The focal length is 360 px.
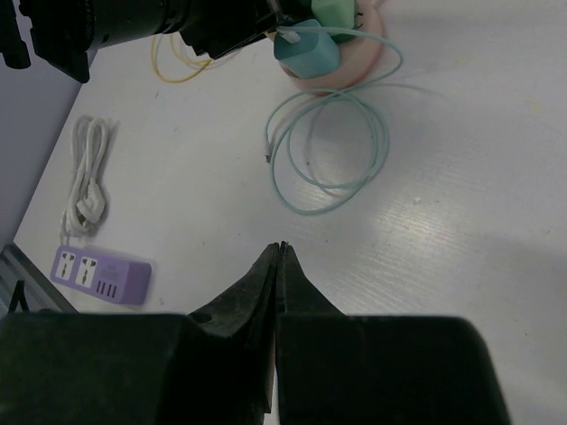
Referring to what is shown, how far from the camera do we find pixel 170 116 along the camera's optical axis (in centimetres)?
46.7

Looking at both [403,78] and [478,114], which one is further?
[403,78]

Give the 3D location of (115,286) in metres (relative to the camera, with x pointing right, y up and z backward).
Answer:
(-0.188, -0.083, -0.399)

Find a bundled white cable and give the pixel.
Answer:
(87, 180)

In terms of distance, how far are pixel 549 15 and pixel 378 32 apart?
12.7cm

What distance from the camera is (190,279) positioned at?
1.257ft

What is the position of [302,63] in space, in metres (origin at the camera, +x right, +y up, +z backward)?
(0.016, 0.124, -0.293)

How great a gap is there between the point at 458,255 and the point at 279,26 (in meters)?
0.212

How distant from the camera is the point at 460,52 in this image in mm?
286

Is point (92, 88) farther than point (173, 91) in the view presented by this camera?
Yes

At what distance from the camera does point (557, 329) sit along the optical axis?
215 millimetres

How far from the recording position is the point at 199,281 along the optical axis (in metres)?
0.376

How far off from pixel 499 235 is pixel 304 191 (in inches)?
6.45

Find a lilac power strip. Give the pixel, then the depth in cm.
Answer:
[100,274], 41.6 cm

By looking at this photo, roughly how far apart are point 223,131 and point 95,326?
0.393 m

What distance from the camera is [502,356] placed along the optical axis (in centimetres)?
22.6

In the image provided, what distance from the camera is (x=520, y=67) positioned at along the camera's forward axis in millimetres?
260

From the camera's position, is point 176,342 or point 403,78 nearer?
point 176,342

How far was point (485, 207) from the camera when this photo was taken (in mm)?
251
